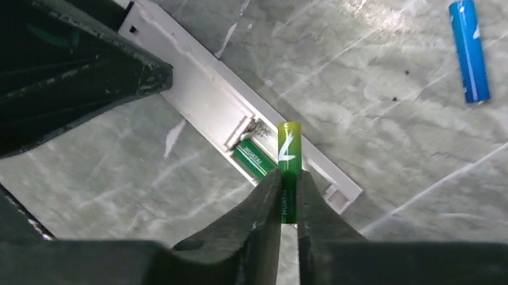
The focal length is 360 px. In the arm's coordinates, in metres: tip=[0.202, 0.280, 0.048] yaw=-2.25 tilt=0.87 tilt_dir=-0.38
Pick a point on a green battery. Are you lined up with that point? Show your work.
Green battery: at (288, 131)
Where the gripper would land, going straight down: (289, 179)
Gap right in the picture ~ 0.001 m
Gap up in the picture ~ 0.019 m
Picture right, in the arm's axes = (cos(yaw), sin(yaw)) = (cos(-2.25), sin(-2.25)) = (-0.628, -0.778)
Picture up, in the arm's axes = (-sin(yaw), cos(yaw)) = (0.778, -0.628)
Move = gap right * picture right + gap up * picture up = 0.001 * (-0.628, -0.778) + 0.019 * (0.778, -0.628) = (0.014, -0.013) m
Target = tip + move = (0.202, 0.280) + (0.014, -0.013) = (0.216, 0.267) m
Length of the move = sqrt(0.014**2 + (-0.013)**2) = 0.019 m
Lined up (within 0.02 m)? 0.019 < 0.02, so yes
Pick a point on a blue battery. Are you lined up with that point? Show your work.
Blue battery: at (463, 11)
Where the gripper would land, going straight down: (289, 179)
Gap right in the picture ~ 0.066 m
Gap up in the picture ~ 0.069 m
Picture right, in the arm's axes = (cos(yaw), sin(yaw)) = (cos(-2.25), sin(-2.25)) = (-0.628, -0.778)
Picture up, in the arm's axes = (-sin(yaw), cos(yaw)) = (0.778, -0.628)
Move = gap right * picture right + gap up * picture up = 0.066 * (-0.628, -0.778) + 0.069 * (0.778, -0.628) = (0.012, -0.095) m
Target = tip + move = (0.202, 0.280) + (0.012, -0.095) = (0.214, 0.185) m
Length of the move = sqrt(0.012**2 + (-0.095)**2) = 0.096 m
Lined up (within 0.02 m)? 0.096 >= 0.02, so no
